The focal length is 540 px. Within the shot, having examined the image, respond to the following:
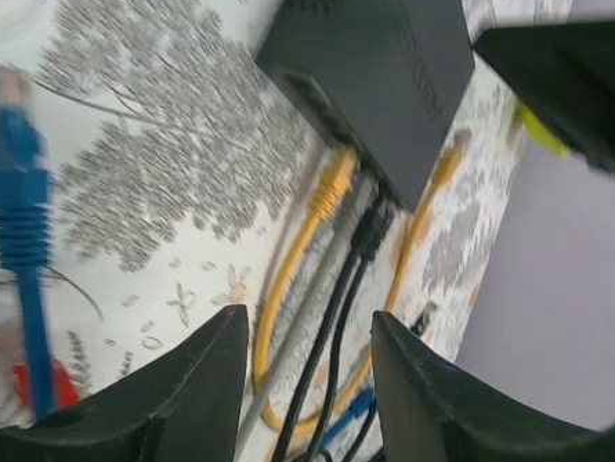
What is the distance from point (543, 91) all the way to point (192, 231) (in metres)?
0.169

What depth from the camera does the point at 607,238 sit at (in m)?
0.687

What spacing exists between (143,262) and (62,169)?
0.147 ft

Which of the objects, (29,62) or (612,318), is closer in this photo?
(29,62)

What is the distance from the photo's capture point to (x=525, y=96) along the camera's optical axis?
9.92 inches

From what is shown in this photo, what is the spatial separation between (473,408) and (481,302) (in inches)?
29.13

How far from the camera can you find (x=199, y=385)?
8.9 cm

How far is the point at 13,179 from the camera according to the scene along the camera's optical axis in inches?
4.57

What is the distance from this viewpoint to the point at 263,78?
201 mm

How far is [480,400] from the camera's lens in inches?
3.23

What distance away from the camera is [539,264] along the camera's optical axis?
2.403 feet

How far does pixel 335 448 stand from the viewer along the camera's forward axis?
41.5 centimetres

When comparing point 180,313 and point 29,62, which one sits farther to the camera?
point 180,313

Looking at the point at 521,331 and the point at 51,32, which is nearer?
the point at 51,32

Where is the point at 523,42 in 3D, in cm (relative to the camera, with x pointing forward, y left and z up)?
(24.5, -9.7, 8.5)

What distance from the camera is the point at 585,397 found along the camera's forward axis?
717 millimetres

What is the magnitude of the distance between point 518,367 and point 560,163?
0.944ft

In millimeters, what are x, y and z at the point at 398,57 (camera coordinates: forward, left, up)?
(240, -40, 76)

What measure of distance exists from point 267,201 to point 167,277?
0.190 ft

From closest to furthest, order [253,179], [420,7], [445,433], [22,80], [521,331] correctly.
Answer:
[445,433] < [22,80] < [253,179] < [420,7] < [521,331]

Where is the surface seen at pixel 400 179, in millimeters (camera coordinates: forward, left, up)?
(288, -49, 27)

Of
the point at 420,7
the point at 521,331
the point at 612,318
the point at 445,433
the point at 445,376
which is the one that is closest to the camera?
the point at 445,433

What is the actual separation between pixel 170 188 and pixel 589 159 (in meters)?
0.207
